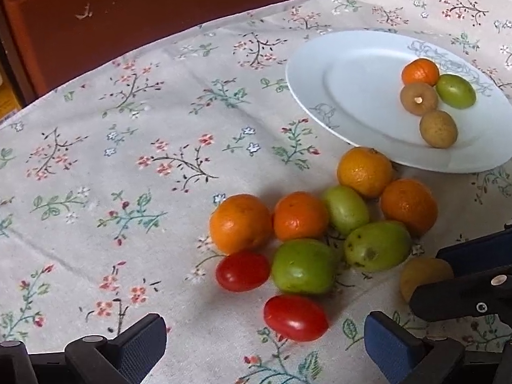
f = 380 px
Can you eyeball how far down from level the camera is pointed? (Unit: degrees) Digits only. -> 49
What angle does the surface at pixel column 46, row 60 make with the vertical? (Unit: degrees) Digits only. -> 0
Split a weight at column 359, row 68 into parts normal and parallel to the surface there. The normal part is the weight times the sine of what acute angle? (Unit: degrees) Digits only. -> 86
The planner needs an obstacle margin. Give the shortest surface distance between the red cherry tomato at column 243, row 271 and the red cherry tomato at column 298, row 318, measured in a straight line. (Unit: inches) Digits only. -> 0.5
